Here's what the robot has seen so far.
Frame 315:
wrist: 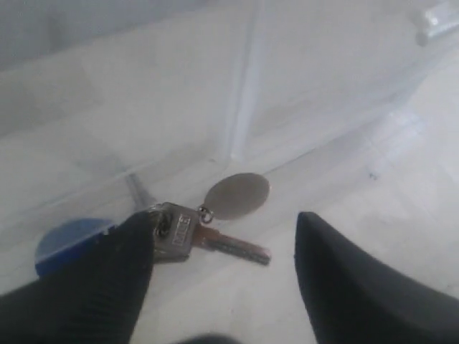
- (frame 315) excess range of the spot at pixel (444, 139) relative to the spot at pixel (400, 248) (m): 0.060
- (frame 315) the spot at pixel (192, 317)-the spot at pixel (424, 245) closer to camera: spot at pixel (192, 317)
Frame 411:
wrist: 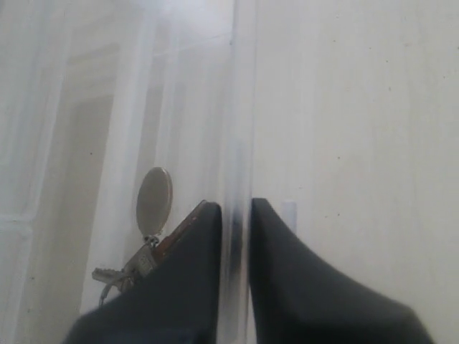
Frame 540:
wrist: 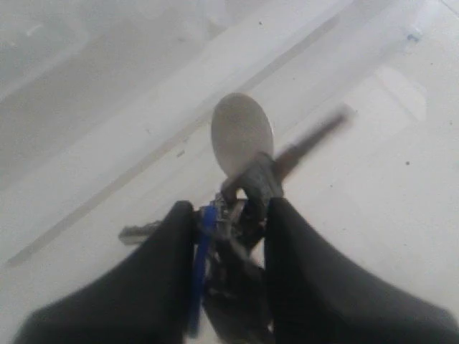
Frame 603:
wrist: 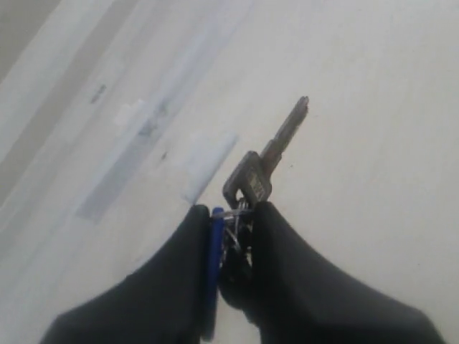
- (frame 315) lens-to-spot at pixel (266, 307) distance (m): 0.254
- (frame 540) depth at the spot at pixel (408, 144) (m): 0.218
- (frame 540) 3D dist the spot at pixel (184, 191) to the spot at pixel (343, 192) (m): 0.096
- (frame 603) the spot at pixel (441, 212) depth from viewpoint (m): 0.192
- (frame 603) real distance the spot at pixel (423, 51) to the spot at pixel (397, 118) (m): 0.050
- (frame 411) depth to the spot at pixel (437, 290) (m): 0.186
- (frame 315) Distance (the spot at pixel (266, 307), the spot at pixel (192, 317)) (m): 0.052
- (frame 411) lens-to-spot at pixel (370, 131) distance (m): 0.227
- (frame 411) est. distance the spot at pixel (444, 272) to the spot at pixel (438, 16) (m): 0.152
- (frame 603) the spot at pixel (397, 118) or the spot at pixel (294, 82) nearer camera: spot at pixel (397, 118)
